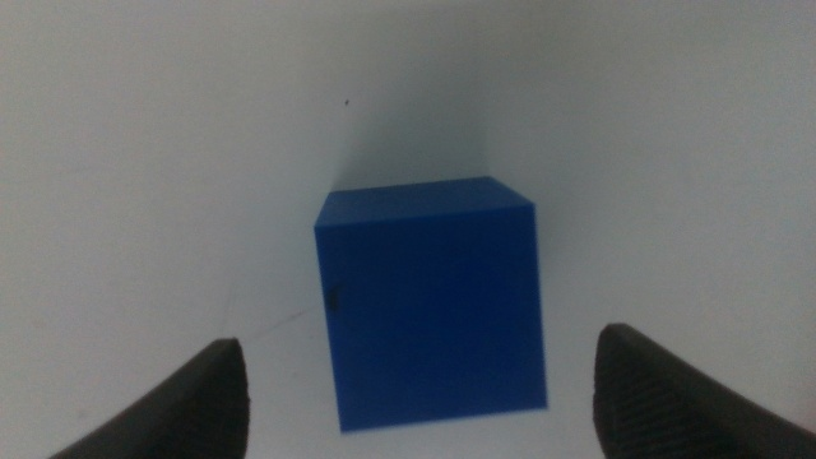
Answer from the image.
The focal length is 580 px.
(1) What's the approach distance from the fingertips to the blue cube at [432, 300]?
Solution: 1.7 cm or so.
